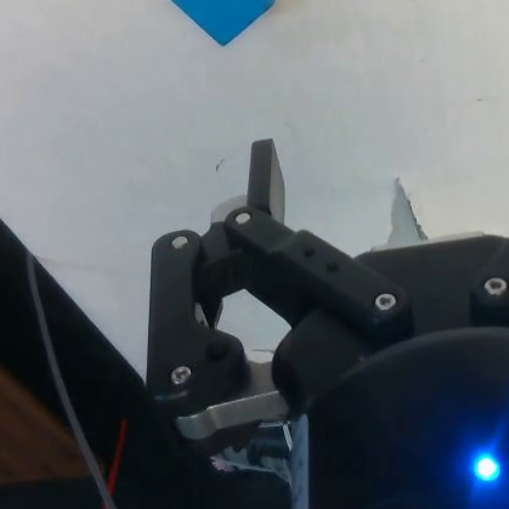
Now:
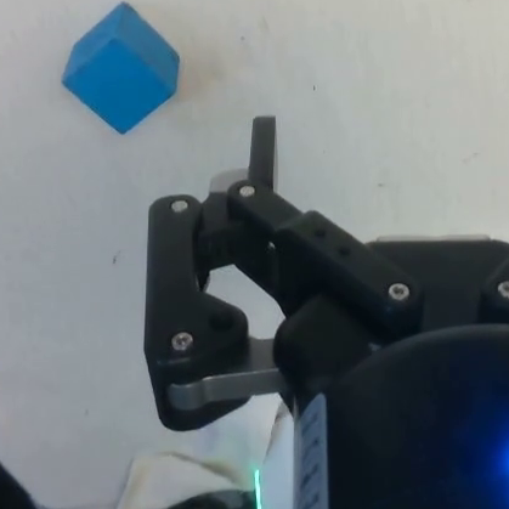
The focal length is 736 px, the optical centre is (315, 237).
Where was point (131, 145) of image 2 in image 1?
[231, 57]
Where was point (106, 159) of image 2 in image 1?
[207, 69]
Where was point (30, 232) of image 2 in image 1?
[138, 137]
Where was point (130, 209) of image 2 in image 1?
[229, 118]
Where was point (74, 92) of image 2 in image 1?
[178, 5]
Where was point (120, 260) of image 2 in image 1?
[220, 167]
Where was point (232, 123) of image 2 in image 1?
[329, 35]
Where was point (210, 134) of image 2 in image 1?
[307, 46]
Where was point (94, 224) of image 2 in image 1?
[196, 131]
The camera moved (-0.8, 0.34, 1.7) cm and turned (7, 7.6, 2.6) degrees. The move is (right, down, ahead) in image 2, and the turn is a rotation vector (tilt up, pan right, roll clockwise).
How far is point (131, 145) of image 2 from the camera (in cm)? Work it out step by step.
In image 1: (231, 57)
Lens distortion: small
Without the rotation = (231, 57) rotated by (-7, -7.6, -2.6) degrees = (127, 153)
Shift in y = 153 - 145 = 8 px, too small to triangulate
Estimated depth: about 54.4 cm
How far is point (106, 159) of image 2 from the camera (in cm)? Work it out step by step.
In image 1: (207, 69)
Lens distortion: small
Without the rotation = (207, 69) rotated by (-7, -7.6, -2.6) degrees = (102, 165)
Shift in y = 165 - 159 = 6 px, too small to triangulate
Estimated depth: about 55.0 cm
